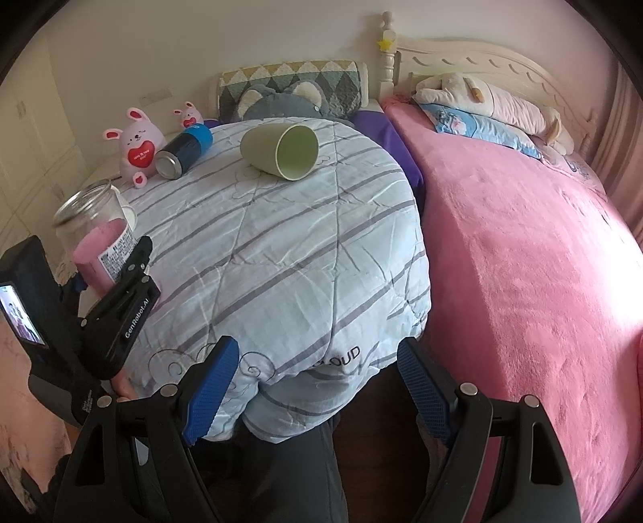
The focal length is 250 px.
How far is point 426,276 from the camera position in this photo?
0.321 m

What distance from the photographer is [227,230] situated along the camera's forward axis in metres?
0.268

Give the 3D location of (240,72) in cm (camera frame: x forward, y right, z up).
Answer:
(85.5, -36.4, 98.0)

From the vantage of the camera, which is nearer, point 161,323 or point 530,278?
point 161,323

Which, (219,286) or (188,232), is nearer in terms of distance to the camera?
(219,286)

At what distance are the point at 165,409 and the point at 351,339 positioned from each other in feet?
0.560

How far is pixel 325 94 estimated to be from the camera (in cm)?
87.7

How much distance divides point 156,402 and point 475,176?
0.820m

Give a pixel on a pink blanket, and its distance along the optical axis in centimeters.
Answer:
(523, 262), 40.8 centimeters

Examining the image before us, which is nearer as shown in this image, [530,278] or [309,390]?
[309,390]

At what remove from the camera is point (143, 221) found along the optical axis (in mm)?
294

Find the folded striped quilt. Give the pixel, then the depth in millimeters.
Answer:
(302, 262), 234 millimeters

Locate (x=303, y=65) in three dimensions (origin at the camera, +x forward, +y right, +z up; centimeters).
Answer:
(84.3, -6.0, 97.4)

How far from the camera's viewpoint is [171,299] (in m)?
0.217

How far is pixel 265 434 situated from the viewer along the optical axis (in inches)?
11.51

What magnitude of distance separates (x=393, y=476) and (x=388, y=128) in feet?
3.955

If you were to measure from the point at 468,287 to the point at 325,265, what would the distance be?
35.8cm

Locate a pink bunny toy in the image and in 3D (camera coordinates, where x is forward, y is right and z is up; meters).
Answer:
[137,149], at (0.326, -0.333, 0.235)

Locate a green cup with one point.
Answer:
(281,151)

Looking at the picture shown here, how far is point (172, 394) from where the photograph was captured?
0.232 ft

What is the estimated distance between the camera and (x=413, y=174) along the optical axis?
60.3cm
